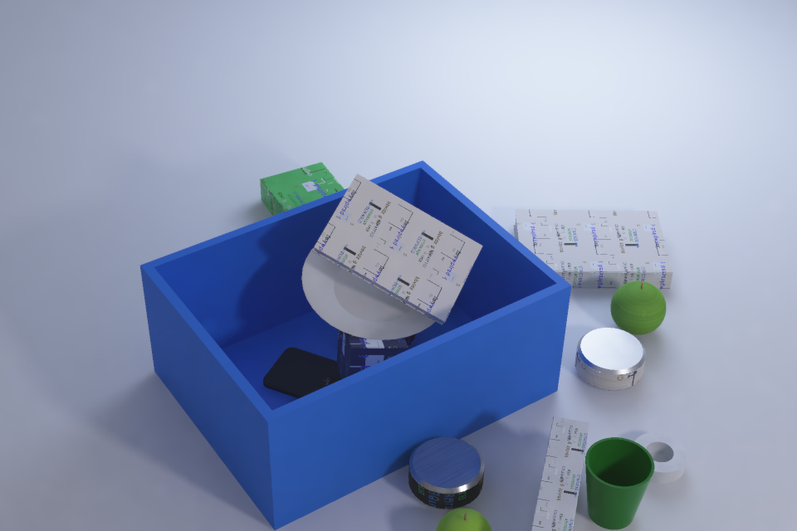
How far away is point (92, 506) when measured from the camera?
1.458 metres

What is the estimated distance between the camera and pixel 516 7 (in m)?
2.384

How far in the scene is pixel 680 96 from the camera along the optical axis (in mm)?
2154

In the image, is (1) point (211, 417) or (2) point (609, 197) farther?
(2) point (609, 197)

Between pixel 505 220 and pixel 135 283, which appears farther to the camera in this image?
pixel 505 220

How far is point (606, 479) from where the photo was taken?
4.825ft

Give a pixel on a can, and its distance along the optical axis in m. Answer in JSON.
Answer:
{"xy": [610, 358], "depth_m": 1.609}

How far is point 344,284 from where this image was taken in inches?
61.79

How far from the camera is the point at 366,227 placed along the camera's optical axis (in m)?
1.542

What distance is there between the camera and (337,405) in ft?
4.525

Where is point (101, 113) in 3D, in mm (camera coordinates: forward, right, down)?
(2082, -472, -242)

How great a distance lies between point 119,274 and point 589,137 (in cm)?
76.3

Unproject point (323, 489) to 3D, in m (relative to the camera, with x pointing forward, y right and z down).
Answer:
(1.447, -0.083, 0.248)

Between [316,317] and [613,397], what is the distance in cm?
39.5

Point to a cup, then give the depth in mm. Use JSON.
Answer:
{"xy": [618, 470], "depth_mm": 1463}

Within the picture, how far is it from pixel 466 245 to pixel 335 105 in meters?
0.615

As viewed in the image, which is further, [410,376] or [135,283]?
[135,283]

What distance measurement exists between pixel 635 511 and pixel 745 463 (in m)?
0.175

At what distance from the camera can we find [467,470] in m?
1.464
